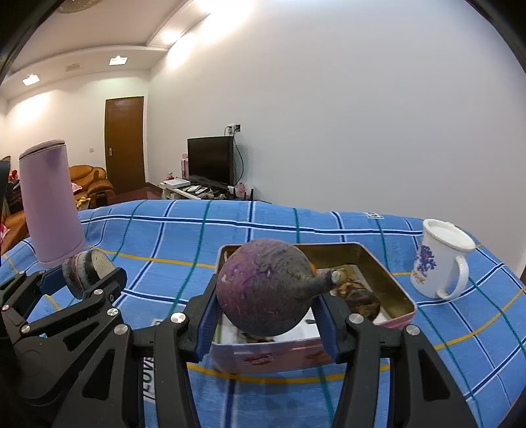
Estimate the true distance between the round purple radish at (x=263, y=286) and the tin box at (x=394, y=296). [centimetres] Roughly is fine.

19

need width of the round purple radish
[centimetres] Roughly is fine.

5

Find which of the round purple radish and the tin box lies farther from the camera.

tin box

